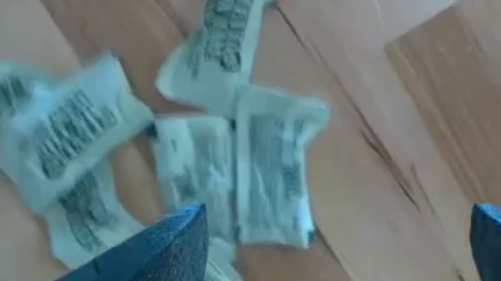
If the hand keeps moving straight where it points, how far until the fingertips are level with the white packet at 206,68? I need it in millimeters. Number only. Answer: 69
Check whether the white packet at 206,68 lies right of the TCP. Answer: nope
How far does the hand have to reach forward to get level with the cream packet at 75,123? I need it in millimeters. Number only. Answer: 60
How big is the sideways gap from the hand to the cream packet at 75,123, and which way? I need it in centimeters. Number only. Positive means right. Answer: -9.4
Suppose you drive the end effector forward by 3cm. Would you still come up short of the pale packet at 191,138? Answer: yep
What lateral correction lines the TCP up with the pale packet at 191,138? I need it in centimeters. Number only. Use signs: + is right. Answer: -5.3
